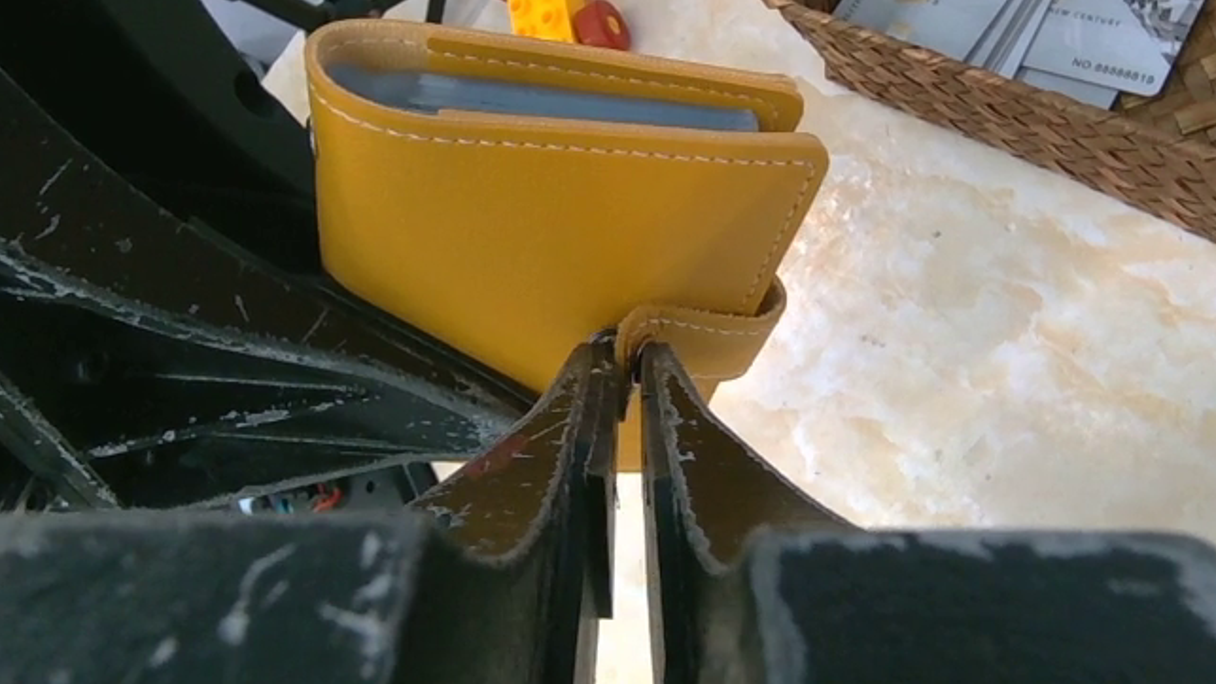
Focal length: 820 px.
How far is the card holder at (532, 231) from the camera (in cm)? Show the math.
Actual span ≈ 7.1 cm
Opposite edges: (316, 184), (786, 249)
Span in pixels = √((786 − 316)² + (249 − 184)²) = 474 px
Depth = focal length × actual span / span in pixels = 820 × 7.1 / 474 = 12.3 cm
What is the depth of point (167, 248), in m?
0.116
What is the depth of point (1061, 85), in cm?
27.1
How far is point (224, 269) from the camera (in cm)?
12.2
